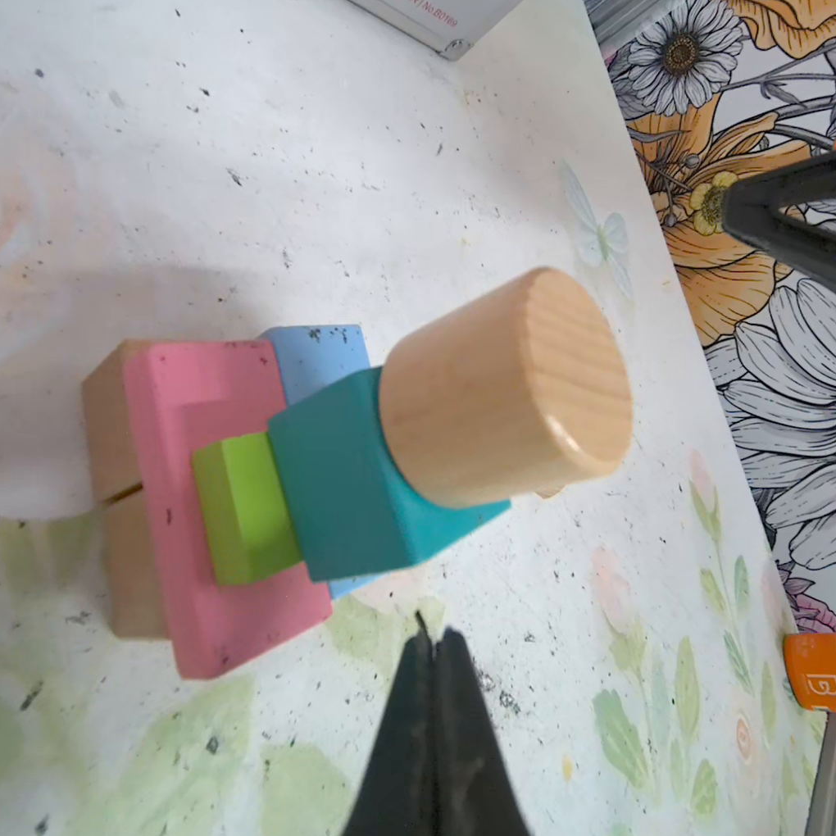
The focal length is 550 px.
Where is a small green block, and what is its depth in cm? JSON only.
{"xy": [252, 538], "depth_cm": 9.8}
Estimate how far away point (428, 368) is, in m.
0.08
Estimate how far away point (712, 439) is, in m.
0.49
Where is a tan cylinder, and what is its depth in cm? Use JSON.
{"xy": [502, 388], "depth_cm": 7.2}
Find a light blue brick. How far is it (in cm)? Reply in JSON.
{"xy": [322, 354], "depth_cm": 14.0}
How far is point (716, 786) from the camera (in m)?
0.31
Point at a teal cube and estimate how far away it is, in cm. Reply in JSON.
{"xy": [366, 524], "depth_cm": 9.0}
